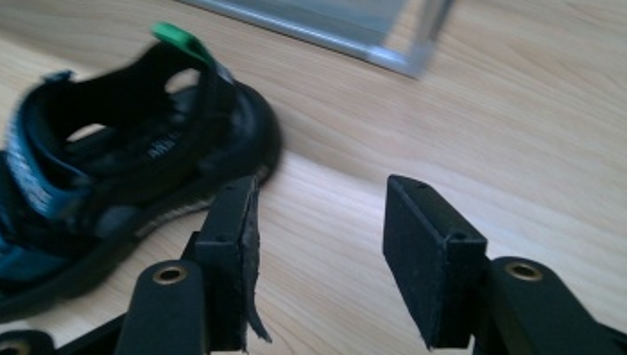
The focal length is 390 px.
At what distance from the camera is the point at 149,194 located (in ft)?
0.581

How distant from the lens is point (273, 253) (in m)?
0.209

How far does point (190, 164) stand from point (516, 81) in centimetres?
20.9

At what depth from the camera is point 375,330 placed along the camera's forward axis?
192 mm

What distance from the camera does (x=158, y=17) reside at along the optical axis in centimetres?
29.0

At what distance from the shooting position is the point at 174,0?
29.7 centimetres

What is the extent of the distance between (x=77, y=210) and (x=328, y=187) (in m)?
0.128

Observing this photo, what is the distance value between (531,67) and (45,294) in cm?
30.8

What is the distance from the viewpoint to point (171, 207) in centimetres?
19.9

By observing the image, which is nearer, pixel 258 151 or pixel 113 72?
pixel 113 72

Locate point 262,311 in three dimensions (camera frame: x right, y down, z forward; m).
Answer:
(-0.026, 0.068, 0.196)

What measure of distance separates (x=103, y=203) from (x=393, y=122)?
6.61 inches

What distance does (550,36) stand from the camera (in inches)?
10.65

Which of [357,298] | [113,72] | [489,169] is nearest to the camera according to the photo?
[113,72]

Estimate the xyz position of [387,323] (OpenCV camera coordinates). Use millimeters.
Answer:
(36, 72, 193)

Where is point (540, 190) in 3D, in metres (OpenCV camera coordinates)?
(0.125, 0.007, 0.222)

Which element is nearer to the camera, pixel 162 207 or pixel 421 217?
pixel 421 217

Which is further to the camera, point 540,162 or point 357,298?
point 540,162

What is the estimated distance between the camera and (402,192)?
9.2 centimetres

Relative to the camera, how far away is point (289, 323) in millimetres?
193

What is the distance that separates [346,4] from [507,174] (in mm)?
163

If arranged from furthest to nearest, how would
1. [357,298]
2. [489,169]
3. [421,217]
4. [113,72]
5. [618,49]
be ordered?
[618,49], [489,169], [357,298], [113,72], [421,217]

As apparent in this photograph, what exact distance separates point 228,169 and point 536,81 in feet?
0.659
